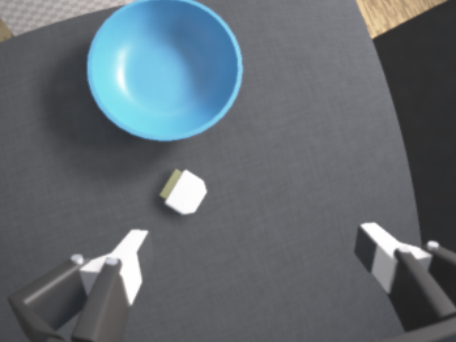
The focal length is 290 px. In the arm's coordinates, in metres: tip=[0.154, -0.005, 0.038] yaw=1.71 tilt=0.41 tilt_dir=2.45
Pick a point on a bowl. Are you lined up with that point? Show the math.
Bowl: pixel (165, 68)
Where the gripper would land: (210, 218)
Gap right in the picture ~ -0.034 m
Gap up in the picture ~ 0.112 m
Picture right, in the arm's axes = (cos(yaw), sin(yaw)) = (cos(1.71), sin(1.71)) = (-0.139, 0.990)
Picture up, in the arm's axes = (-sin(yaw), cos(yaw)) = (-0.990, -0.139)
Move = gap right * picture right + gap up * picture up = -0.034 * (-0.139, 0.990) + 0.112 * (-0.990, -0.139) = (-0.106, -0.049) m
Goal = tip + move = (0.154, -0.005) + (-0.106, -0.049) = (0.048, -0.054) m
Length of the move = sqrt((-0.106)**2 + (-0.049)**2) = 0.117 m
Lined up (within 0.02 m)? 0.117 >= 0.02, so no
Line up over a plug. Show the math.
Plug: pixel (183, 192)
Where the gripper would land: (210, 218)
Gap right in the picture ~ -0.020 m
Gap up in the picture ~ 0.021 m
Picture right, in the arm's axes = (cos(yaw), sin(yaw)) = (cos(1.71), sin(1.71)) = (-0.139, 0.990)
Picture up, in the arm's axes = (-sin(yaw), cos(yaw)) = (-0.990, -0.139)
Move = gap right * picture right + gap up * picture up = -0.020 * (-0.139, 0.990) + 0.021 * (-0.990, -0.139) = (-0.018, -0.023) m
Goal = tip + move = (0.154, -0.005) + (-0.018, -0.023) = (0.136, -0.028) m
Length of the move = sqrt((-0.018)**2 + (-0.023)**2) = 0.029 m
Lined up already (within 0.02 m)? 0.029 >= 0.02, so no
